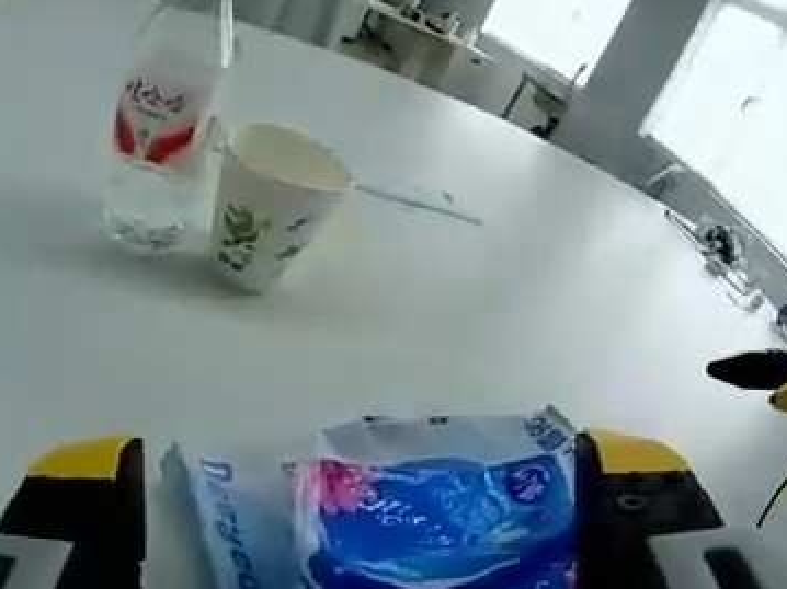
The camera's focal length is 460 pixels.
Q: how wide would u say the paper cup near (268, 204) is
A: Around 6.3 cm
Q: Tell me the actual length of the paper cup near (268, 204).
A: Around 9.3 cm
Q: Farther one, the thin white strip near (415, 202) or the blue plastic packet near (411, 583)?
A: The thin white strip
